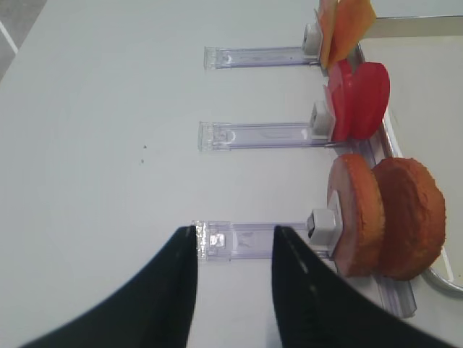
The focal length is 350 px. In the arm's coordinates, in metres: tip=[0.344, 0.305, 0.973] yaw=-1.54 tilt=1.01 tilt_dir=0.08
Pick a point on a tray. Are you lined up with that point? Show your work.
Tray: pixel (427, 87)
Going straight down, the gripper lands at: (252, 343)
Offset right in the image: about 0.223 m
Offset up in the image: about 0.272 m
Image right, in the arm's axes = (cos(yaw), sin(yaw)) = (cos(-1.54), sin(-1.54)) = (0.031, -1.000)
Image up, in the arm's axes = (-sin(yaw), cos(yaw)) = (1.000, 0.031)
Move = offset right * image right + offset up * image up = 0.223 * (0.031, -1.000) + 0.272 * (1.000, 0.031) = (0.279, -0.215) m
Target = tip + move = (0.344, 0.305) + (0.279, -0.215) = (0.623, 0.090) m
Distance to move = sqrt(0.279^2 + (-0.215)^2) = 0.352 m
Lined up (within 0.02 m)? 0.352 >= 0.02, so no
